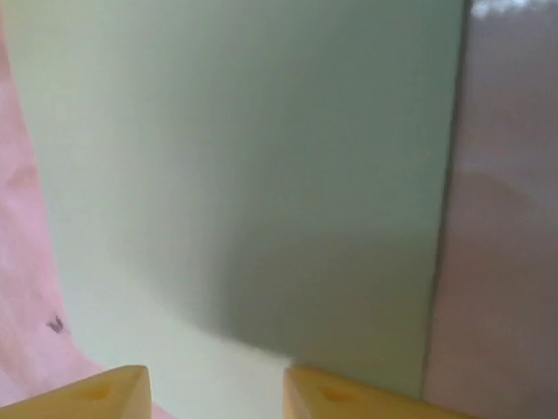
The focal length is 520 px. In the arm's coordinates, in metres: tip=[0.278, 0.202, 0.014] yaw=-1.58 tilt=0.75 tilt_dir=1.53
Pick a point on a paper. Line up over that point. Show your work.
Paper: at (247, 108)
Going straight down, the gripper lands at: (248, 371)
Gap right in the picture ≈ 0.001 m
Gap up in the picture ≈ 0.050 m
Picture right, in the arm's axes = (cos(yaw), sin(yaw)) = (cos(-1.58), sin(-1.58)) = (-0.009, -1.000)
Picture up, in the arm's axes = (-sin(yaw), cos(yaw)) = (1.000, -0.009)
Move = gap right * picture right + gap up * picture up = 0.001 * (-0.009, -1.000) + 0.050 * (1.000, -0.009) = (0.050, -0.001) m
Goal = tip + move = (0.278, 0.202) + (0.050, -0.001) = (0.328, 0.201) m
Length of the move = sqrt(0.050^2 + (-0.001)^2) = 0.050 m
Lined up already (within 0.02 m)? 0.050 >= 0.02, so no
